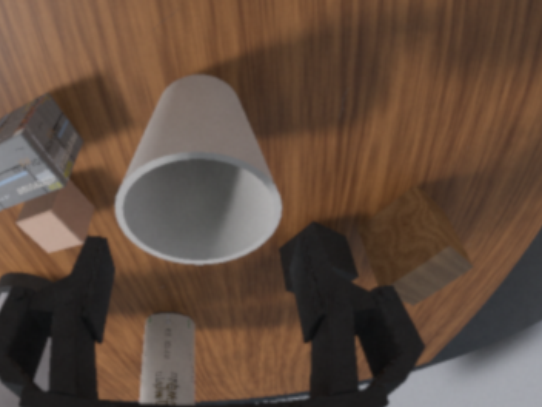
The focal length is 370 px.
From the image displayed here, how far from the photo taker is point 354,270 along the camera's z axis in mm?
277

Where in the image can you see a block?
(57,218)

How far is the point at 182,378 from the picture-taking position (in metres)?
0.315

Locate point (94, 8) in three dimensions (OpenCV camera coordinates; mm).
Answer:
(-84, -93, 143)

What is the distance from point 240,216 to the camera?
173mm

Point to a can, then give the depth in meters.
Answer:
(168, 359), 0.321 meters

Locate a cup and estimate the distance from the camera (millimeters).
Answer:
(197, 190), 189 millimeters

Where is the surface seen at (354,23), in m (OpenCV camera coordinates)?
(0.047, -0.091, 0.172)

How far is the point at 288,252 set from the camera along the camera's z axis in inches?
11.39

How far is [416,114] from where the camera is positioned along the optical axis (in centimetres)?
22.2

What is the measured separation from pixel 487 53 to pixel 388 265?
161 mm

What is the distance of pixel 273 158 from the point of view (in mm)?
229

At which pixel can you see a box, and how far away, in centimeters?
(19,156), 15.0 centimeters

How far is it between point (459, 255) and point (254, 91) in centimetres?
18.5

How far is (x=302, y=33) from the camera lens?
172 mm

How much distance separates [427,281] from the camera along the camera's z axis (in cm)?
26.2
